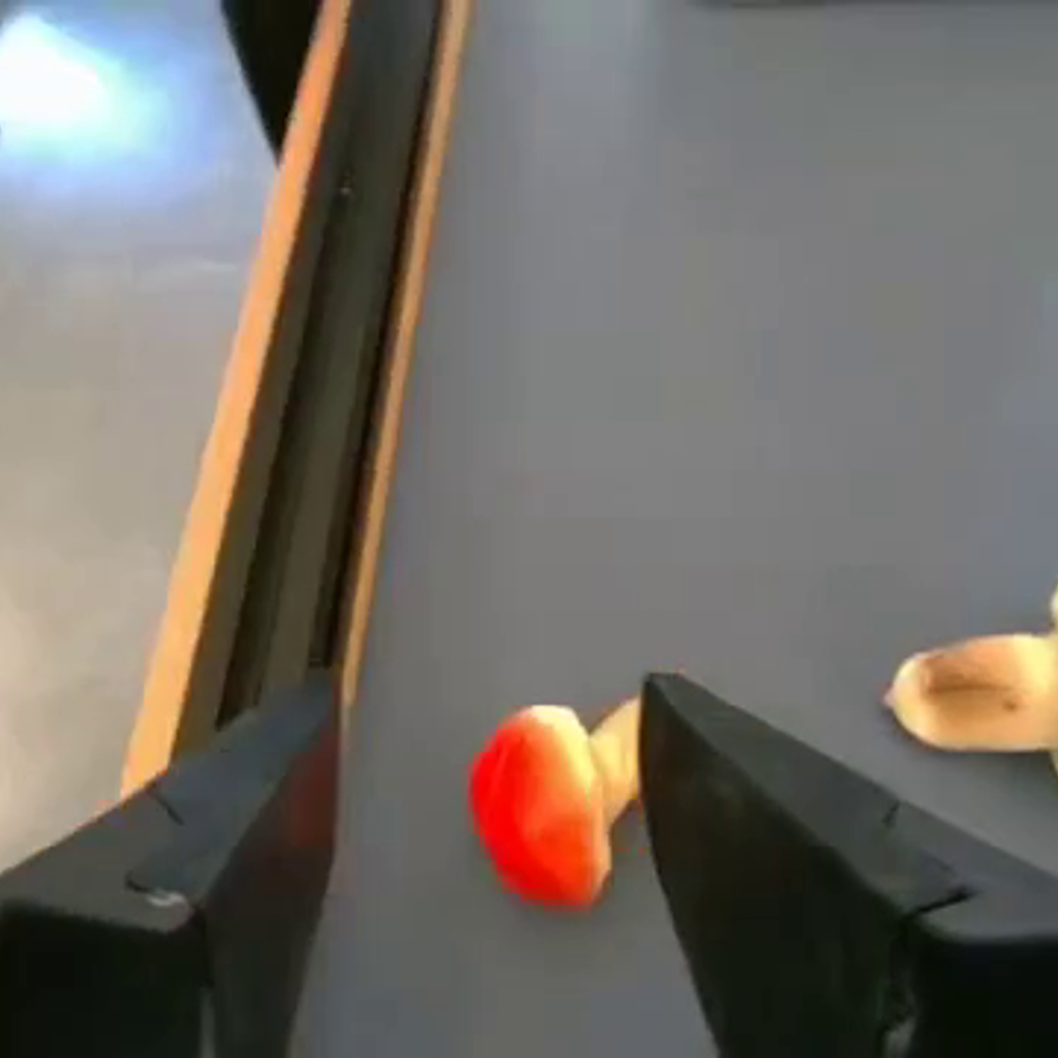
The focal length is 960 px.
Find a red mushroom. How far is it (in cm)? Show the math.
Location: (548, 806)
Edges: (549, 900), (556, 706)
Size in the image = sqrt((556 - 549)^2 + (900 - 706)^2) = 194 px
Actual size ≈ 2.7 cm
Distance from the camera = focal length * actual size / size in the image = 960 * 2.7 / 194 = 13.4 cm
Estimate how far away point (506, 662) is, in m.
0.16
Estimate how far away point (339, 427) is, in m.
0.18
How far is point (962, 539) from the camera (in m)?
0.16
